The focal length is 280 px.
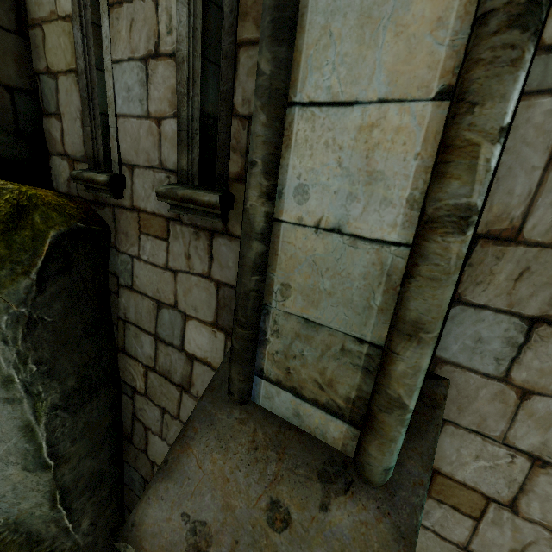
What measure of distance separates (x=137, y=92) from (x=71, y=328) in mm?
1659

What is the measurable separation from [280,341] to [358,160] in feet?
2.04

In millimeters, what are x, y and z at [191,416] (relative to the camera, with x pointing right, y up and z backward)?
(-351, -586, -1153)

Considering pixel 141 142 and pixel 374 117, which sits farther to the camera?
pixel 141 142

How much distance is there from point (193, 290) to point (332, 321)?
3.90 feet

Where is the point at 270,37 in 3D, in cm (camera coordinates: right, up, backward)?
(-1, 62, -71)

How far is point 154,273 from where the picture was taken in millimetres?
1975

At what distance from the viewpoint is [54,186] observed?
7.94 feet

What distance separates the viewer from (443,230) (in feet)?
2.04

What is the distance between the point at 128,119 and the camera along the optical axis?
1757mm

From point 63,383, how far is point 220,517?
5.40 ft

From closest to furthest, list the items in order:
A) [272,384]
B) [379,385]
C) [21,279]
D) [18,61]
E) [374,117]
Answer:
[374,117], [379,385], [272,384], [21,279], [18,61]

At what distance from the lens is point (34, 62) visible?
2.13 meters

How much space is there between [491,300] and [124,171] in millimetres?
2197

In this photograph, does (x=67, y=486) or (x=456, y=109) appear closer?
(x=456, y=109)

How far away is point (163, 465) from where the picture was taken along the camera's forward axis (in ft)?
3.51

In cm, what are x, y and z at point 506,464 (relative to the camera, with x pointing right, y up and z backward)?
(91, -74, -108)

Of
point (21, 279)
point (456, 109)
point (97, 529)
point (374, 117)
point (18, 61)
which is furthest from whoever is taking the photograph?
point (97, 529)

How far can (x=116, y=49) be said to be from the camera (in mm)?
1672

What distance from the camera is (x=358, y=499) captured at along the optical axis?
873mm

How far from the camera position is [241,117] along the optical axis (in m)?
1.35

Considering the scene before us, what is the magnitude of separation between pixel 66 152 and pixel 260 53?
223 centimetres

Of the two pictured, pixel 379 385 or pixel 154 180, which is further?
pixel 154 180
